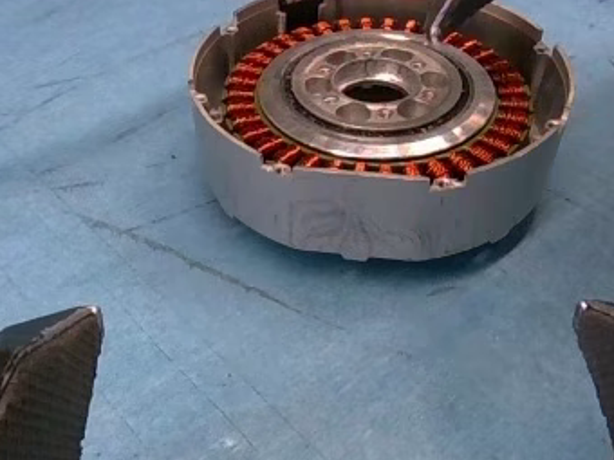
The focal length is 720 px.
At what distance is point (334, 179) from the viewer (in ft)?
0.51

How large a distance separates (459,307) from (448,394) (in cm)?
2.5

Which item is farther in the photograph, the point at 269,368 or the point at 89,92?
the point at 89,92

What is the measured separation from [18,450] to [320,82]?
133 mm

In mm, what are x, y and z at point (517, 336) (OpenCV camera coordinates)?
(47, 24, 161)

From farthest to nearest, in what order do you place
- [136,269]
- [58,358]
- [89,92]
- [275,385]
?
[89,92], [136,269], [275,385], [58,358]

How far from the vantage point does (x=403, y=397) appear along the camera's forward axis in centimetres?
14.9

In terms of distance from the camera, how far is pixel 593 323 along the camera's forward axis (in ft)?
0.32

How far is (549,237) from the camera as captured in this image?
184 millimetres

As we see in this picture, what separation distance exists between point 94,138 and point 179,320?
0.269 ft

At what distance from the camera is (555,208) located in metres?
0.19

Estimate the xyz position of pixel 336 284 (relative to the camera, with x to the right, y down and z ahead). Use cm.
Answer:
(0.7, 1.3, 17.3)

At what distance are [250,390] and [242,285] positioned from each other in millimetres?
30

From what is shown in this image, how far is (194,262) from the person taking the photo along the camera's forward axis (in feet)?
0.58

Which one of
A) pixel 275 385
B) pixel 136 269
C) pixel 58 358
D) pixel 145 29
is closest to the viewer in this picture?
pixel 58 358

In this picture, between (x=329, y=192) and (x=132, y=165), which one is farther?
(x=132, y=165)

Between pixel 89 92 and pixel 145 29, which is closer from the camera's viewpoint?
pixel 89 92

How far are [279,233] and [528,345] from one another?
0.203 ft

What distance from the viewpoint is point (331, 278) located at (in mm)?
174

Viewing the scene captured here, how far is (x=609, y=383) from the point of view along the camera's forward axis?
95 mm

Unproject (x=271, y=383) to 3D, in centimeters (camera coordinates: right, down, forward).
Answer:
(-0.8, 3.3, 15.2)

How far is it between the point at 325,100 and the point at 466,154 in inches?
1.48

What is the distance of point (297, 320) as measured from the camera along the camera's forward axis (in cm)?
16.5
